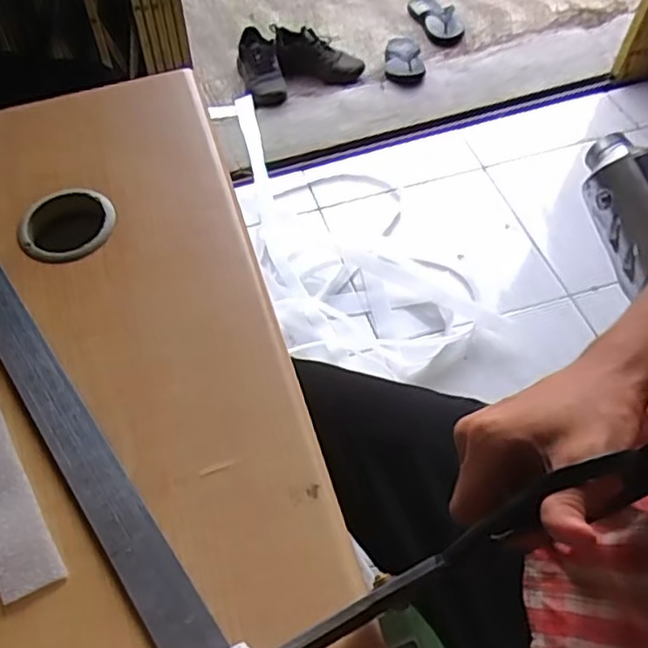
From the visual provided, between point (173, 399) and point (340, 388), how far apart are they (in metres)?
0.277

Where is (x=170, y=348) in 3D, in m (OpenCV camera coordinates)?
(-0.094, 0.015, 0.384)

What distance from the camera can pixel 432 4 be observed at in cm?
198.1

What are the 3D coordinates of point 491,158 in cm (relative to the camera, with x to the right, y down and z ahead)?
(38.3, -37.9, 158.6)

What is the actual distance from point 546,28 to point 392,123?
608 mm

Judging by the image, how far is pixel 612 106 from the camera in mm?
1687

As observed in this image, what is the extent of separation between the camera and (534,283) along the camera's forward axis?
136.2cm

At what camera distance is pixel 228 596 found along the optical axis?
0.298m

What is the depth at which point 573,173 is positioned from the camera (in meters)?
1.651

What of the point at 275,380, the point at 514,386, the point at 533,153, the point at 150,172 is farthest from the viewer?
the point at 533,153

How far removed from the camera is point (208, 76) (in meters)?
1.821

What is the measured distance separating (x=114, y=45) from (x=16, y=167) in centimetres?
75.4

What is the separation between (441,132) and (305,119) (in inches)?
13.19

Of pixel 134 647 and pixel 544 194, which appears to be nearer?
pixel 134 647

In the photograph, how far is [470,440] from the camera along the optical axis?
0.322 metres

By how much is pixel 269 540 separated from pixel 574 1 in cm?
209.2

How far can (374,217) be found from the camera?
4.739 ft

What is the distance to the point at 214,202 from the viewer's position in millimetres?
455

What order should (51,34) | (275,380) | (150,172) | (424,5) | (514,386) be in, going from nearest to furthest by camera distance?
(275,380) → (150,172) → (51,34) → (514,386) → (424,5)

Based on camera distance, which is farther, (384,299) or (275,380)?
(384,299)

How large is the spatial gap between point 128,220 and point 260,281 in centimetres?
11.0

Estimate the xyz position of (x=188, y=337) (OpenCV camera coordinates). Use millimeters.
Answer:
(-83, 9, 389)

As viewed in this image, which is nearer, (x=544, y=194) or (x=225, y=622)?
(x=225, y=622)
